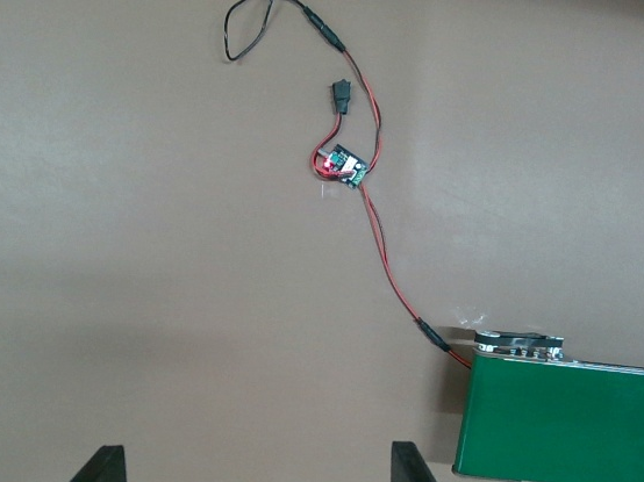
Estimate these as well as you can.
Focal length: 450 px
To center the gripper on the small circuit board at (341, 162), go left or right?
Right
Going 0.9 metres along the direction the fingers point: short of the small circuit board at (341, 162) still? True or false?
False
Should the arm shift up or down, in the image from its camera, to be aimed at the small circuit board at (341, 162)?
Up
